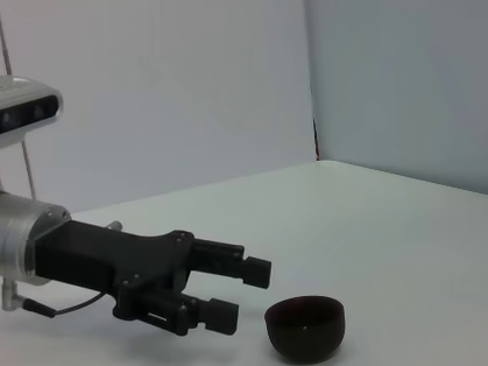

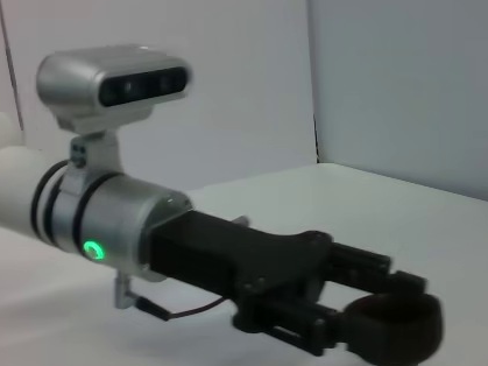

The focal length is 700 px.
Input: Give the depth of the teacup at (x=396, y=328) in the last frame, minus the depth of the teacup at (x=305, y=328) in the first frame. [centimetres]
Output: -9.7 centimeters.
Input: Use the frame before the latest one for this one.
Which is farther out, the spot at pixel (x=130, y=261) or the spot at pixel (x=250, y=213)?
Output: The spot at pixel (x=250, y=213).
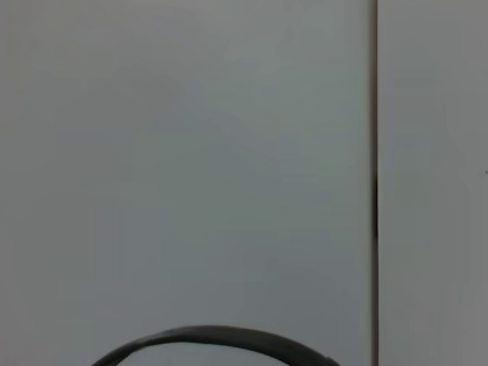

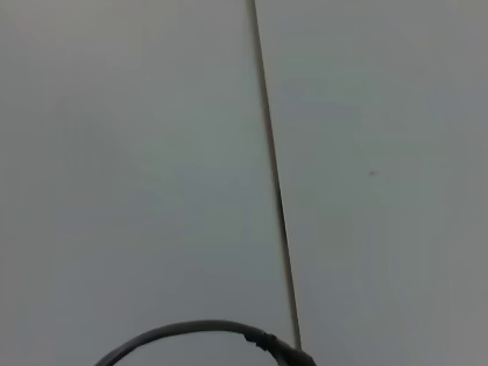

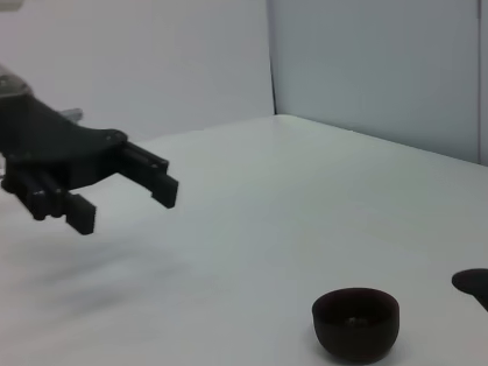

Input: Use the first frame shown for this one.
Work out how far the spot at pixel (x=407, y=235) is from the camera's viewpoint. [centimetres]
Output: 66.2 centimeters.
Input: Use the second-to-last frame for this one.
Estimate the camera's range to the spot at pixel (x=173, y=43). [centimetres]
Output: 57.5 centimeters.
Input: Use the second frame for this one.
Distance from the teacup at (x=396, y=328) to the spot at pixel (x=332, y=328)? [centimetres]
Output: 3.1 centimeters.
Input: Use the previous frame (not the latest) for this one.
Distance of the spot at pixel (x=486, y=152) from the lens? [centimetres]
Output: 49.6 centimeters.
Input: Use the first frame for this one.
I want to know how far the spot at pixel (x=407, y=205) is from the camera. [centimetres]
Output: 75.8 centimeters.
